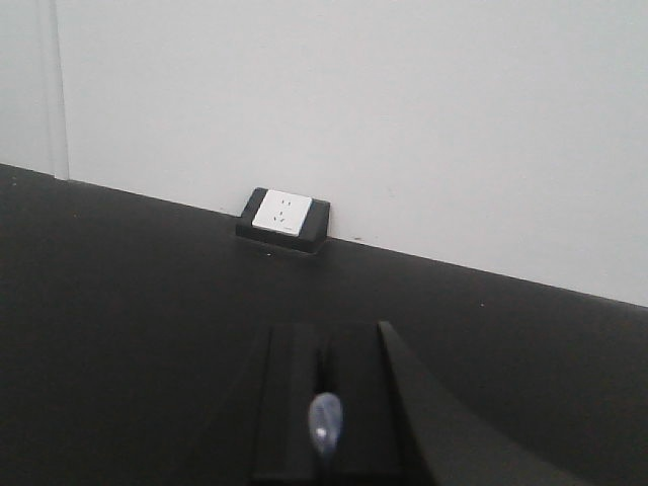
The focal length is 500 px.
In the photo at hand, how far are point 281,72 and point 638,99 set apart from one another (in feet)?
1.789

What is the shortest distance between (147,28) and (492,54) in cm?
59.1

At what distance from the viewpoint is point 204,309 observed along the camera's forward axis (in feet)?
2.124

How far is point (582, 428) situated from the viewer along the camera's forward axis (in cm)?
52.6

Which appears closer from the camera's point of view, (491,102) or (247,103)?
(491,102)

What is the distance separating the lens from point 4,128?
1051mm

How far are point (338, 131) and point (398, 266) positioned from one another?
25.4 centimetres

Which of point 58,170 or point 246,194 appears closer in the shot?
point 246,194

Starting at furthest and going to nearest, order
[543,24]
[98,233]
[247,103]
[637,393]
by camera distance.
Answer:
[247,103]
[98,233]
[543,24]
[637,393]

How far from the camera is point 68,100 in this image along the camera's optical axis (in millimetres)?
984

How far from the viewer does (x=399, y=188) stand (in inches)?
34.01

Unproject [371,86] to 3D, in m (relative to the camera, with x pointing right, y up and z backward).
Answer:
(0.078, 0.233, -0.818)

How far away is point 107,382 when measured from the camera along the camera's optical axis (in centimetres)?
50.5

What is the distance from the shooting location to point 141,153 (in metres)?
0.980

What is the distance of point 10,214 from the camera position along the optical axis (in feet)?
2.800

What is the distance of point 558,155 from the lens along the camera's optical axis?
776mm

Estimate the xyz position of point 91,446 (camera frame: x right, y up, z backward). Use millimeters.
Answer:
(-198, -186, -430)

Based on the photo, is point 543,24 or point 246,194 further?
point 246,194

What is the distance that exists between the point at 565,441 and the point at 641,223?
16.91 inches

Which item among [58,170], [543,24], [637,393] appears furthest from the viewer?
[58,170]

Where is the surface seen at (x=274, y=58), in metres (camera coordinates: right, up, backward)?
(-0.082, 0.289, -0.847)

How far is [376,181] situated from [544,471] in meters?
0.816

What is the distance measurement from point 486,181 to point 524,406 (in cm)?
38.7
